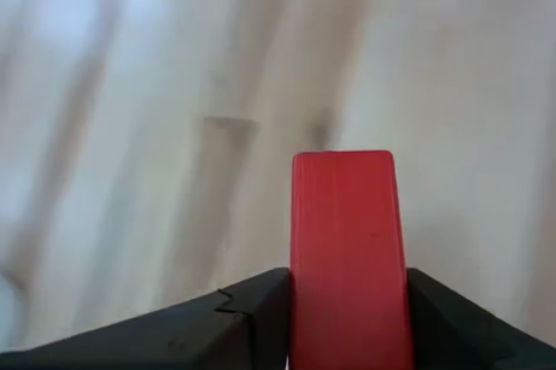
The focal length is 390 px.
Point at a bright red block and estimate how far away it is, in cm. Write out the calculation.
Position in the image: (346, 241)
Endpoints: (290, 264), (405, 262)
Span in pixels = √((405 - 290)² + (264 - 262)²) = 115 px
True span ≈ 2.8 cm
Depth = focal length · true span / span in pixels = 390 · 2.8 / 115 = 9.5 cm
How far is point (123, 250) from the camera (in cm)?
22.3
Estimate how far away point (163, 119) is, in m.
0.23
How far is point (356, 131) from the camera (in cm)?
18.5
